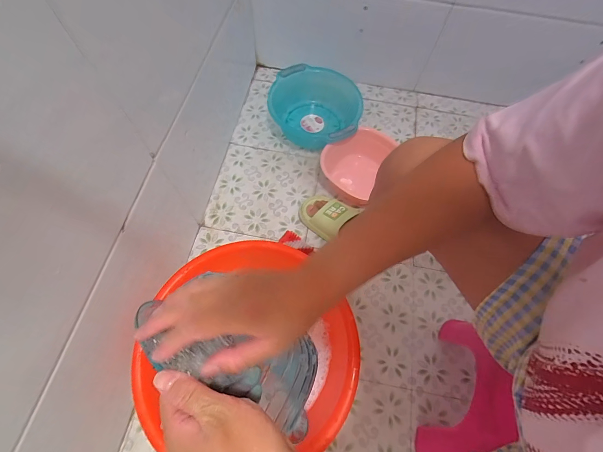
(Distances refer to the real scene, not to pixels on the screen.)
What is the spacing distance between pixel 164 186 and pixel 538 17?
1151 millimetres

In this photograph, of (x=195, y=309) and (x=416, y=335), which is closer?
(x=195, y=309)

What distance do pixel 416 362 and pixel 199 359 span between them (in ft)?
2.08

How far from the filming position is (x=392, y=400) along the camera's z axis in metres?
0.66

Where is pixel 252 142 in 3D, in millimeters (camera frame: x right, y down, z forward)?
(-167, -286, 989)

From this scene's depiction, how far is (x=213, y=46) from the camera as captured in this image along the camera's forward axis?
104.3 cm

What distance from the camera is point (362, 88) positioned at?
3.682 feet

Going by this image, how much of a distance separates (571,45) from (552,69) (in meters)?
0.08

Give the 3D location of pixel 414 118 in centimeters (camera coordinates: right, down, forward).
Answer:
(41.2, -39.3, 105.9)

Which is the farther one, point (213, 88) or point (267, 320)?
point (213, 88)

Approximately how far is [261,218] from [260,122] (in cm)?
39.0

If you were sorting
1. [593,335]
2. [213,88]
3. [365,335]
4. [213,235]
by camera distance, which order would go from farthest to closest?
1. [213,88]
2. [213,235]
3. [365,335]
4. [593,335]

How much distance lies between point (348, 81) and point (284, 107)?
23.9 centimetres

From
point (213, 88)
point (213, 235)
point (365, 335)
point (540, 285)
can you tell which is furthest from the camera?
point (213, 88)

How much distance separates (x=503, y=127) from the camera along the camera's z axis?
236mm

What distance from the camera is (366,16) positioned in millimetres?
947

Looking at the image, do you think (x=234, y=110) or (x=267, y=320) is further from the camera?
(x=234, y=110)

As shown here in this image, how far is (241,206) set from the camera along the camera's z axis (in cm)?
87.0

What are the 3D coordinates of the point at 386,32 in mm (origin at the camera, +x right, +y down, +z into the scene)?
(289, -659, 988)

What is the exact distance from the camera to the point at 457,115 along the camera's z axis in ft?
3.45

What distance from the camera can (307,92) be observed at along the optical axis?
104.4 cm

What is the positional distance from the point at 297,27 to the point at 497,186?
1.15 m

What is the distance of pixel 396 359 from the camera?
700 mm
